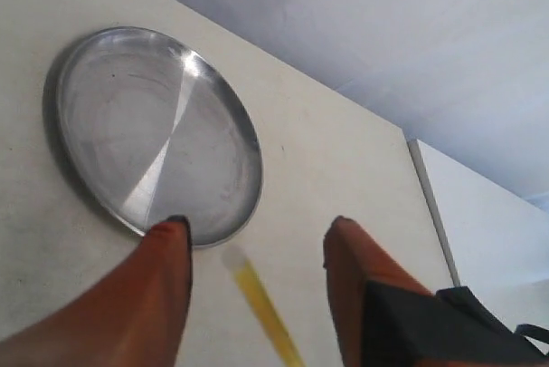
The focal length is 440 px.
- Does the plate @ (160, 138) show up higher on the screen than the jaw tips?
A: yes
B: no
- A
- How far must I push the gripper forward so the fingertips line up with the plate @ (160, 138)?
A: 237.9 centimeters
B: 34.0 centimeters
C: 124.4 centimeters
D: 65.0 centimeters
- B
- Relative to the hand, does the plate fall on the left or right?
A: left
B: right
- A
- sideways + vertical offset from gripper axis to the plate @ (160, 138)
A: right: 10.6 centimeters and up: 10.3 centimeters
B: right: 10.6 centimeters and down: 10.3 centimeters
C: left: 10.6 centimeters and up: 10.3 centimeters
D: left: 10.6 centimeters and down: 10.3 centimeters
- D
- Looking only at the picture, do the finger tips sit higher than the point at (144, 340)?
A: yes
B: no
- A
